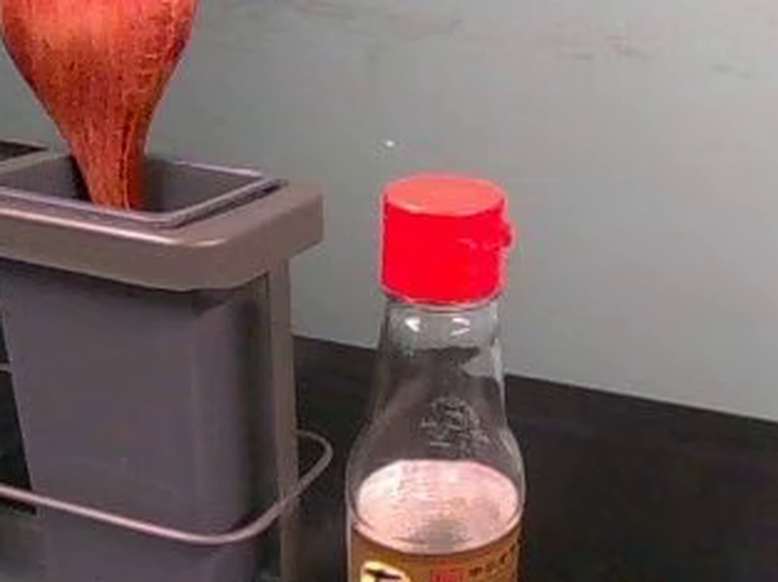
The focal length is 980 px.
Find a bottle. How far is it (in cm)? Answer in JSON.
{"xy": [436, 486], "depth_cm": 23.8}
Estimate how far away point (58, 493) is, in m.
0.266
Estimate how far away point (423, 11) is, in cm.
76.7
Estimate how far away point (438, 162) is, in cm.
81.3
